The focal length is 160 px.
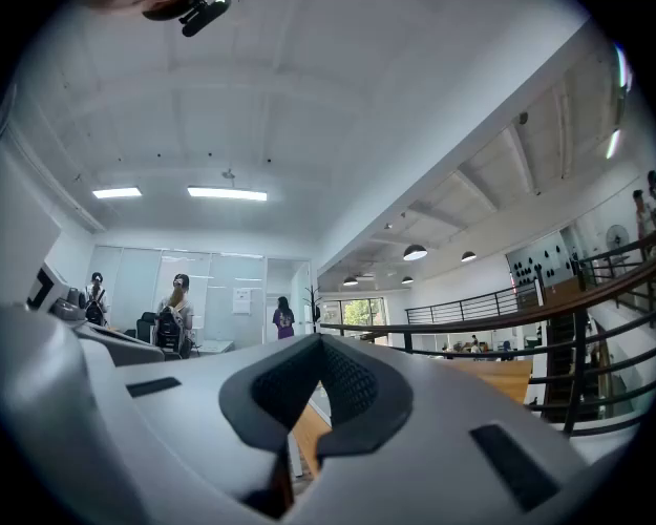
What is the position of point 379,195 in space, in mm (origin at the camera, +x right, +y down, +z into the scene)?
(607, -780, 1735)

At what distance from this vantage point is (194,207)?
286.9cm

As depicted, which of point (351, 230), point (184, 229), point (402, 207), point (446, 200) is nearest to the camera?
point (402, 207)

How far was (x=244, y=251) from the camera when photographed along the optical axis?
10.133 feet

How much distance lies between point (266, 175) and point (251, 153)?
53.0 cm

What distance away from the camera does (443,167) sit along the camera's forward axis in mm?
1042

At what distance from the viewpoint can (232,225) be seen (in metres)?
3.14

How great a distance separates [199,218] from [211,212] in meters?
0.30

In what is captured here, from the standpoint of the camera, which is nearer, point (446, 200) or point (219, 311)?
point (219, 311)

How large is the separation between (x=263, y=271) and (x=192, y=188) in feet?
6.49

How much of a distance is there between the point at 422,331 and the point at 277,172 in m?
3.33

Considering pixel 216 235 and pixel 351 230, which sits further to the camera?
pixel 216 235

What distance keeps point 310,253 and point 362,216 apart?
6.064 ft

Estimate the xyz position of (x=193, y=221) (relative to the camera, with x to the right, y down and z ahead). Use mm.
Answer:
(-2996, -910, 2829)

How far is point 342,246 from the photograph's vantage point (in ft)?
8.43

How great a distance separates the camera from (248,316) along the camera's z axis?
2730 mm

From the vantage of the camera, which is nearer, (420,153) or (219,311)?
(420,153)

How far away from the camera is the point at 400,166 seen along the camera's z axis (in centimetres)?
140.3

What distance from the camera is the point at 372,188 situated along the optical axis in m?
1.88

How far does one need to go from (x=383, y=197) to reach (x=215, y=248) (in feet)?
10.59

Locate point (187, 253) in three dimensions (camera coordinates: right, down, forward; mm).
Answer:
(-2890, -165, 2612)

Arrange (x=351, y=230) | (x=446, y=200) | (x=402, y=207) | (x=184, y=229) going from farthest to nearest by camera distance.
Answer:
(x=446, y=200) > (x=184, y=229) > (x=351, y=230) > (x=402, y=207)

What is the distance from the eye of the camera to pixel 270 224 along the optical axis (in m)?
3.48
